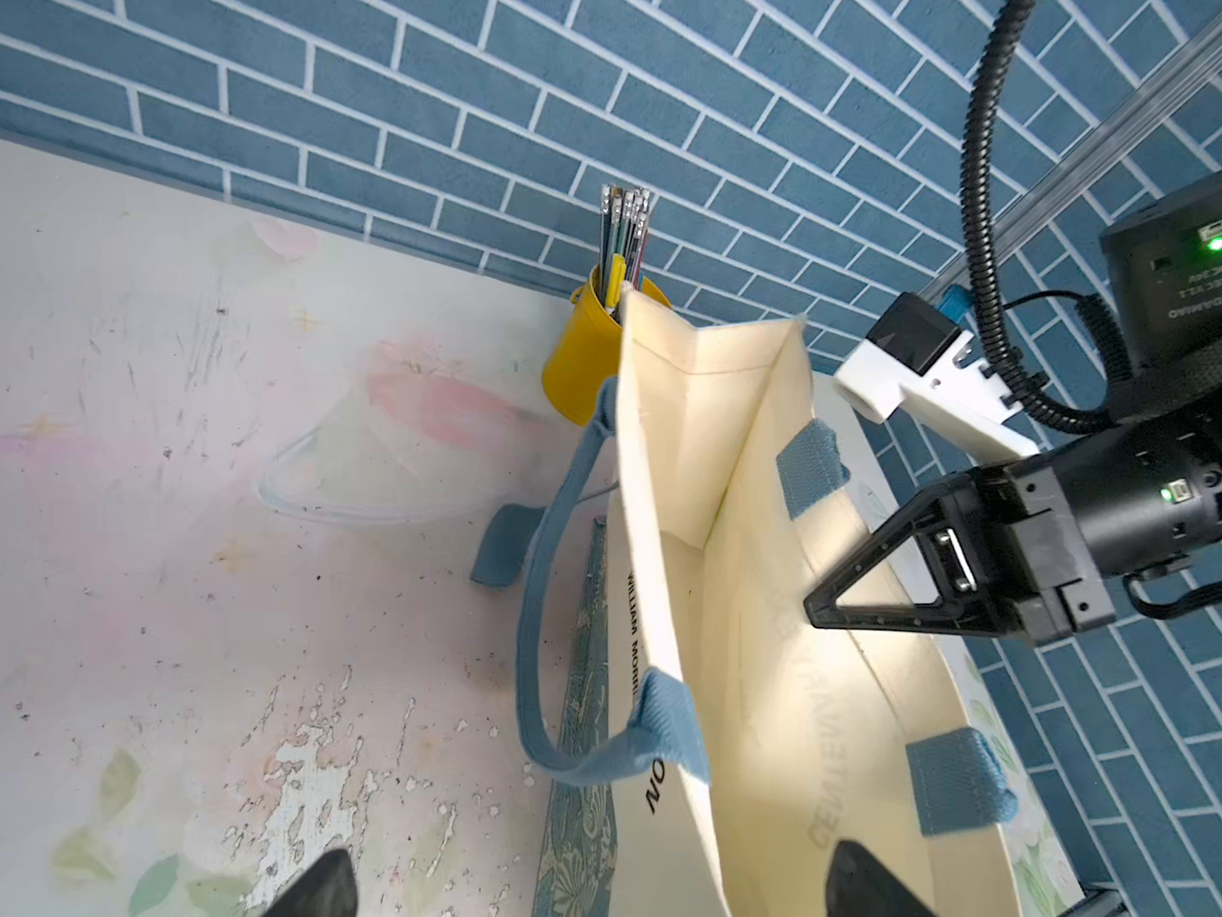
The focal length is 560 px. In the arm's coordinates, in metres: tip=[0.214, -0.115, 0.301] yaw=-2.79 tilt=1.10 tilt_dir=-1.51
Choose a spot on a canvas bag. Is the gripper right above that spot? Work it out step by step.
Canvas bag: pixel (768, 715)
Spot straight below the gripper: (339, 893)
Error right in the image ≈ 0.185 m
Error up in the image ≈ 0.076 m
Image right, in the arm's axes = (cos(yaw), sin(yaw)) = (cos(-2.79), sin(-2.79)) = (-0.939, -0.344)
Image up, in the arm's axes = (-sin(yaw), cos(yaw)) = (0.344, -0.939)
Move = error right · image right + error up · image up = 0.185 · (-0.939, -0.344) + 0.076 · (0.344, -0.939) = (-0.148, -0.135) m
New position = tip + move = (0.214, -0.115) + (-0.148, -0.135) = (0.066, -0.250) m
Length of the move = √((-0.148)² + (-0.135)²) = 0.200 m
Lined up (within 0.02 m)? 0.200 ≥ 0.02, so no
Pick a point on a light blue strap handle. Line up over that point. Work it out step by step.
Light blue strap handle: pixel (662, 733)
Spot straight below the gripper: (339, 893)
Error right in the image ≈ 0.044 m
Error up in the image ≈ 0.032 m
Image right, in the arm's axes = (cos(yaw), sin(yaw)) = (cos(-2.79), sin(-2.79)) = (-0.939, -0.344)
Image up, in the arm's axes = (-sin(yaw), cos(yaw)) = (0.344, -0.939)
Move = error right · image right + error up · image up = 0.044 · (-0.939, -0.344) + 0.032 · (0.344, -0.939) = (-0.030, -0.045) m
New position = tip + move = (0.214, -0.115) + (-0.030, -0.045) = (0.184, -0.160) m
Length of the move = √((-0.030)² + (-0.045)²) = 0.054 m
Lined up already (within 0.02 m)? 0.054 ≥ 0.02, so no
